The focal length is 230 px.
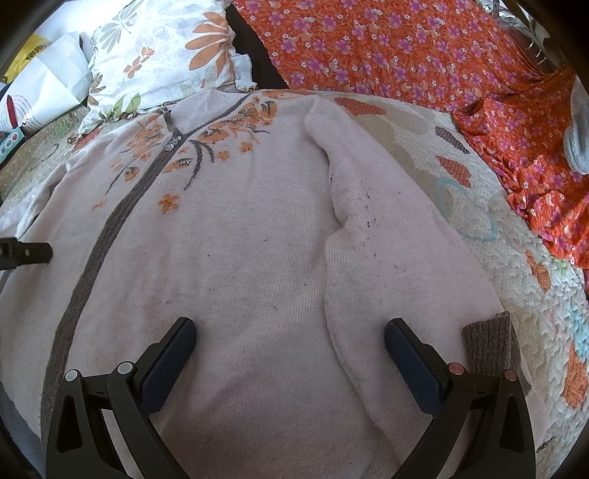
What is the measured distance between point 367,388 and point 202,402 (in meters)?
0.07

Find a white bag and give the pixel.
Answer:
(48,85)

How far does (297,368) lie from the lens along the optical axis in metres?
0.09

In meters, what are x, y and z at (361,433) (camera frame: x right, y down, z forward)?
(0.030, 0.076, 0.070)

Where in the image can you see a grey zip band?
[109, 228]

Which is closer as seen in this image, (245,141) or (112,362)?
(112,362)

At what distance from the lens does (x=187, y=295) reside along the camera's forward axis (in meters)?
0.10

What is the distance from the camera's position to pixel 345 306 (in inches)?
3.90

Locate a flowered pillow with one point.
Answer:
[165, 54]

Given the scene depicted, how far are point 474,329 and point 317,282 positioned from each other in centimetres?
9.4

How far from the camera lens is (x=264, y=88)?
15.32 inches

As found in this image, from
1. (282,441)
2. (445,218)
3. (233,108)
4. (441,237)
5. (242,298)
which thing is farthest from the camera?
(233,108)

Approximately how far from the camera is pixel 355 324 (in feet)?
0.31

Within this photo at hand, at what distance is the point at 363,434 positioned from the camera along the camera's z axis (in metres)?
0.07

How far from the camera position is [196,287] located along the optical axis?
0.11 meters

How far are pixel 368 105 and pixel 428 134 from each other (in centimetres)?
11.3

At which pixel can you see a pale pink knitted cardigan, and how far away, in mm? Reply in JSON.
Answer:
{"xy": [239, 240], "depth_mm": 125}

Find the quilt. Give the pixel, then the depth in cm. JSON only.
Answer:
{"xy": [479, 184], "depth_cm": 21.4}

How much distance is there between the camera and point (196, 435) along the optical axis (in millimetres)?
64

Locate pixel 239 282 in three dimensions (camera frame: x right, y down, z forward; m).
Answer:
(-0.025, 0.015, 0.109)

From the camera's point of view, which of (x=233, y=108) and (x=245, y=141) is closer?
(x=245, y=141)

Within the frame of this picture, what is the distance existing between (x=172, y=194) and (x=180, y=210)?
2.1 centimetres
